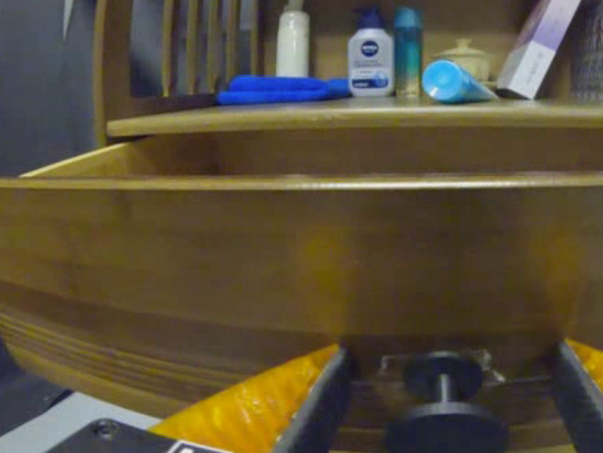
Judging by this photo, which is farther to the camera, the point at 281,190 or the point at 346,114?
the point at 346,114

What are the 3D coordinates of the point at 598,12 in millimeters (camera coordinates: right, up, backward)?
(324, 285, -356)

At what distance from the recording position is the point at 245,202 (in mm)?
138

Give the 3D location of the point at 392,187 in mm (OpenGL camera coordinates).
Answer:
(26, 13, -122)

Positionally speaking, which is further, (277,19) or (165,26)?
(277,19)

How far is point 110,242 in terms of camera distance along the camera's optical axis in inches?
6.46

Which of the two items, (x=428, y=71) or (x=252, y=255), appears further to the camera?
(x=428, y=71)

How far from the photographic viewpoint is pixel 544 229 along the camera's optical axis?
11.5 cm

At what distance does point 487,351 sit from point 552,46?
382mm

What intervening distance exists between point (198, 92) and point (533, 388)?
1.536 feet

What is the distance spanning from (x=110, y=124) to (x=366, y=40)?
0.36m

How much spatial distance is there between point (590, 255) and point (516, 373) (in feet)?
0.20

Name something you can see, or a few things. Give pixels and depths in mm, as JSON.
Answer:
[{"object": "small lidded pot", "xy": [468, 56], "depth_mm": 463}, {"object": "white-and-blue bottle", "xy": [371, 58], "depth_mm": 536}, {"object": "wooden drawer", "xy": [438, 254], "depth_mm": 127}, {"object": "white pump bottle", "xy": [292, 34], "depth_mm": 547}, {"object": "folded blue cloth", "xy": [282, 88], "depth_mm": 482}]

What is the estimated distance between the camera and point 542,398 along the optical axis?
5.56 inches

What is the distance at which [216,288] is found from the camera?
0.16 m

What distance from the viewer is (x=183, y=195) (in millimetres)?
144

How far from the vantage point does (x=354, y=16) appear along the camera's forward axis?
558mm

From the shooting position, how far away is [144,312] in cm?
17.5
